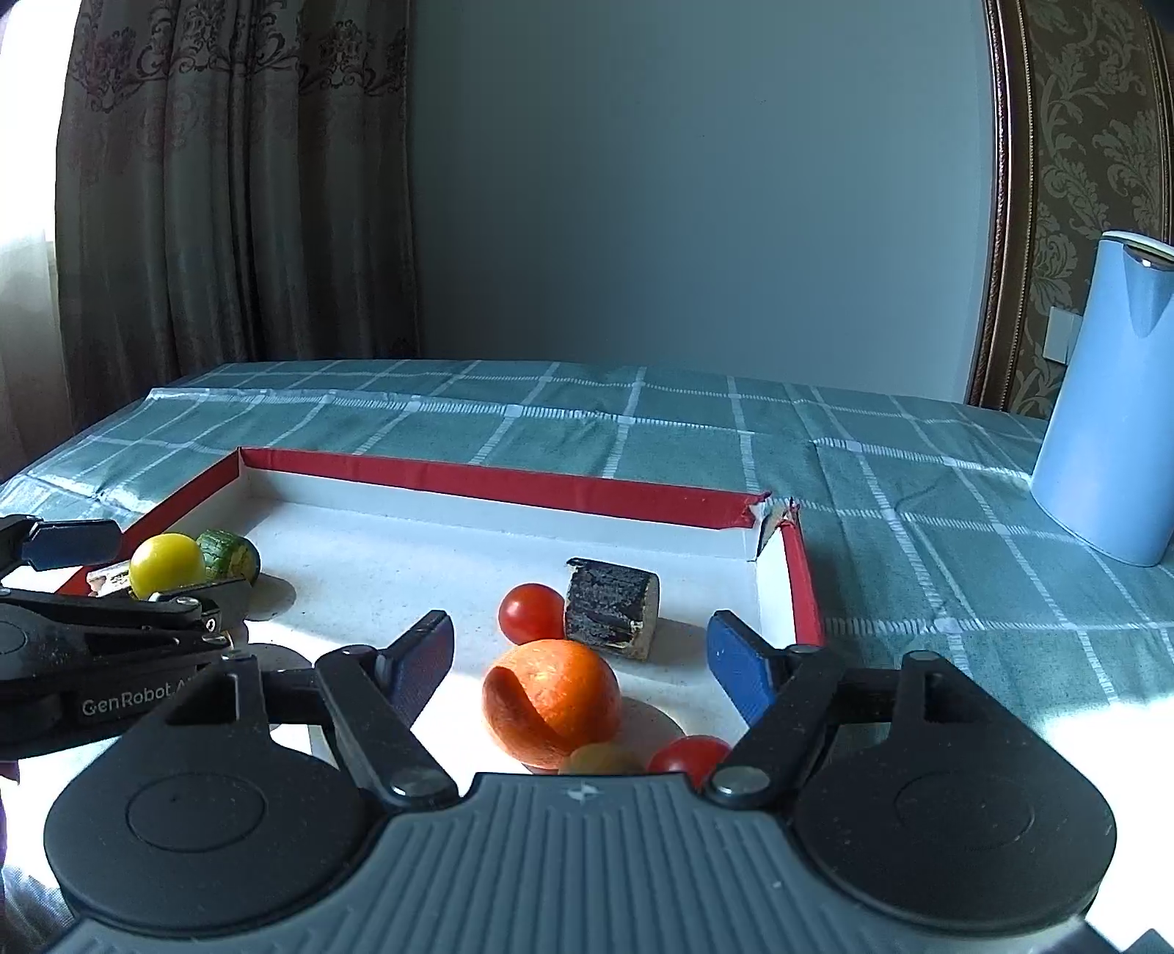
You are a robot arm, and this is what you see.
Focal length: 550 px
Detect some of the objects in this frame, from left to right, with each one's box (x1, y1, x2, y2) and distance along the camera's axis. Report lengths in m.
white box with red rim: [123, 448, 823, 791], 0.267 m
yellow-green round fruit: [129, 533, 206, 600], 0.179 m
green striped cucumber piece: [197, 529, 260, 584], 0.218 m
orange fruit: [482, 639, 621, 770], 0.154 m
red cherry tomato: [497, 583, 564, 645], 0.203 m
black and white block: [564, 558, 660, 661], 0.192 m
red cherry tomato: [648, 735, 731, 789], 0.145 m

